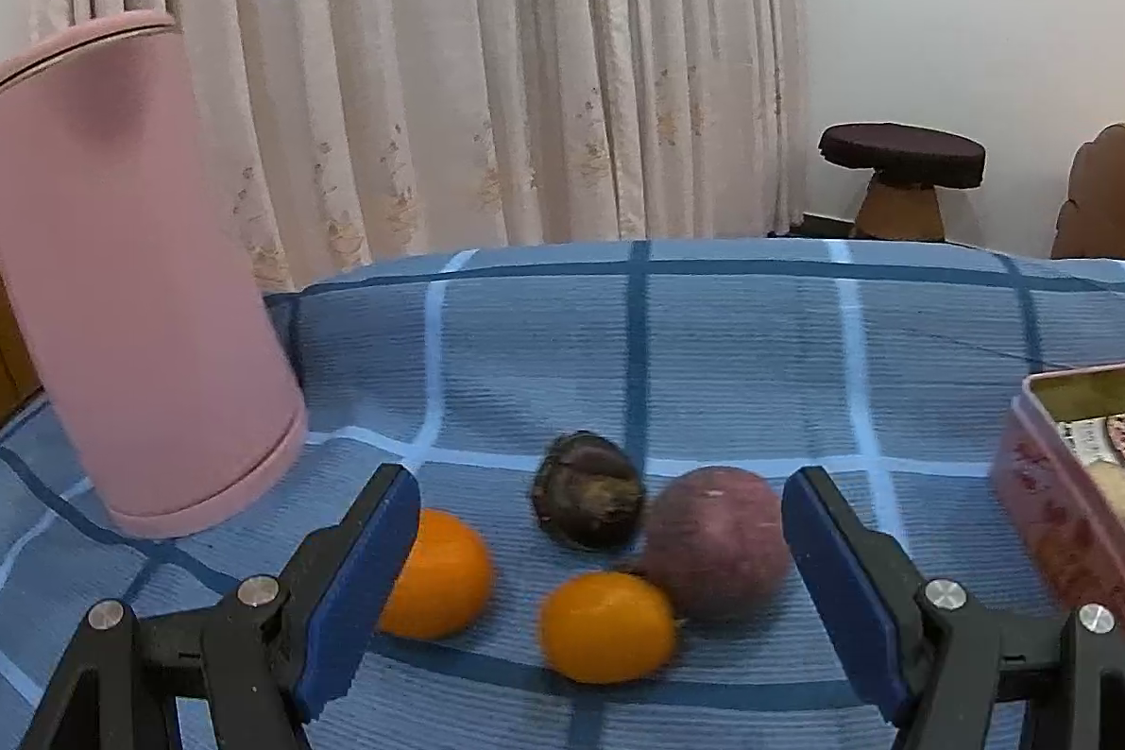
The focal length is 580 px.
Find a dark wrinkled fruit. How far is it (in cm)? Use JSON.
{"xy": [588, 505], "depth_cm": 19.8}
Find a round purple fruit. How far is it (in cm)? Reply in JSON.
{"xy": [715, 553], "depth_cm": 15.2}
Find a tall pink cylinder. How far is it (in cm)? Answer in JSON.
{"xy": [139, 283], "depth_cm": 18.1}
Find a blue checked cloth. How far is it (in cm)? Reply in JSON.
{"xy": [687, 349], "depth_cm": 27.0}
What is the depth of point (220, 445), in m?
0.219
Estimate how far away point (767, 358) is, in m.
0.263
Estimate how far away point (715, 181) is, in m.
1.916
